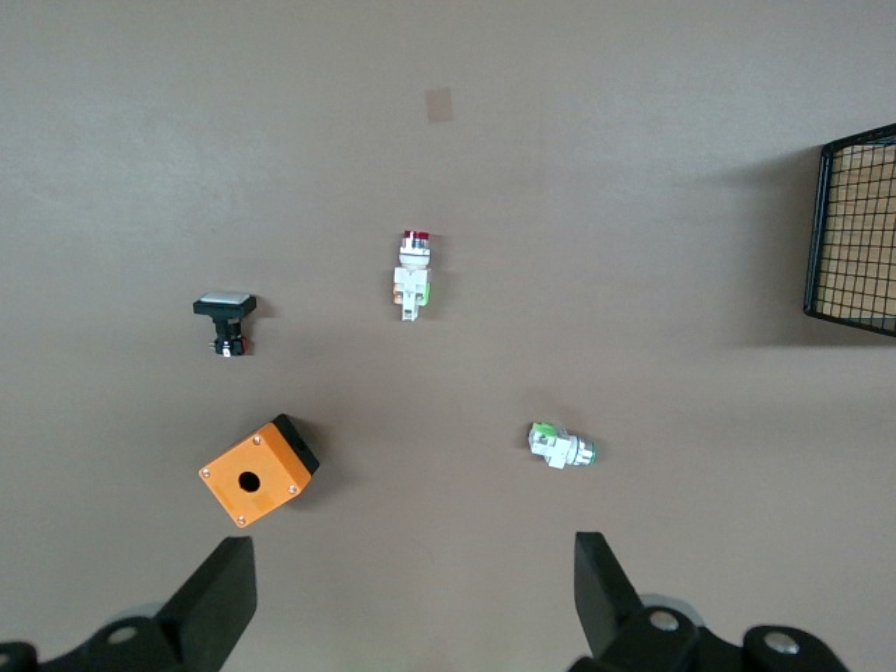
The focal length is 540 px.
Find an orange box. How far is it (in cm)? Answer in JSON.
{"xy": [269, 468], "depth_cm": 51.6}
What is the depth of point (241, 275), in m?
0.546
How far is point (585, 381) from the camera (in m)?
0.546
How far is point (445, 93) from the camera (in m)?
0.499
